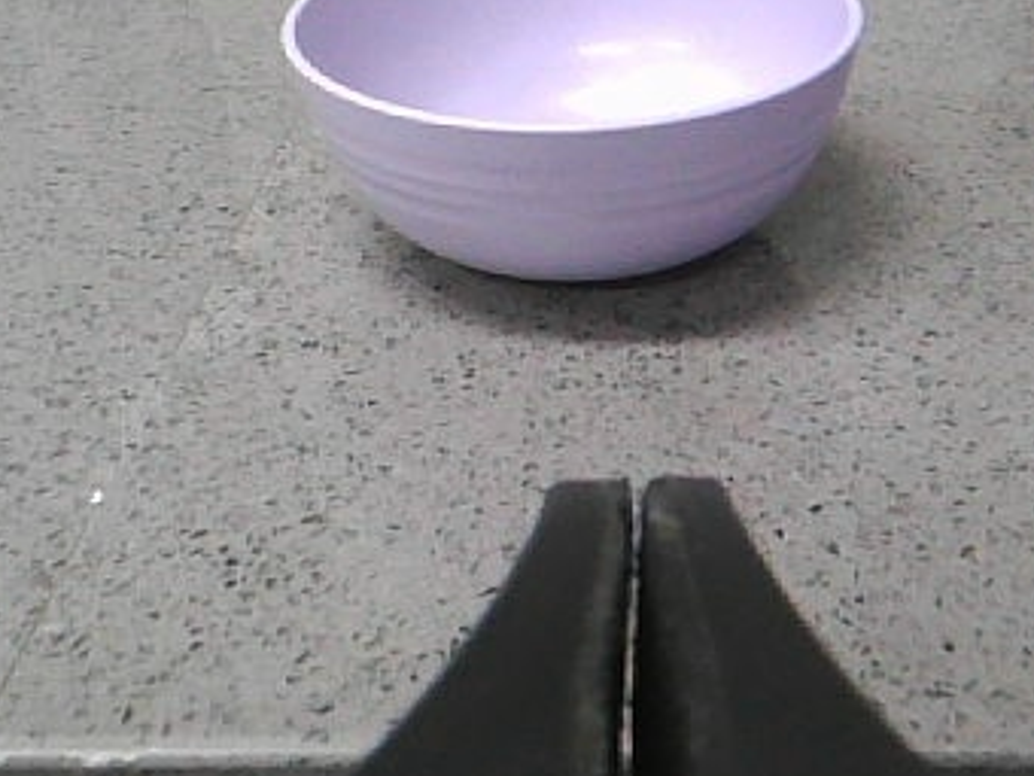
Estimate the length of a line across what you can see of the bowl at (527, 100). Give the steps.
Actual size ≈ 11.5 cm
Edge pixels: (308, 100), (840, 100)
Size in pixels = 840 - 308 = 532 px
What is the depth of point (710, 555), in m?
0.10
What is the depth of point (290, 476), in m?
0.30
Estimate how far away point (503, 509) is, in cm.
28.6
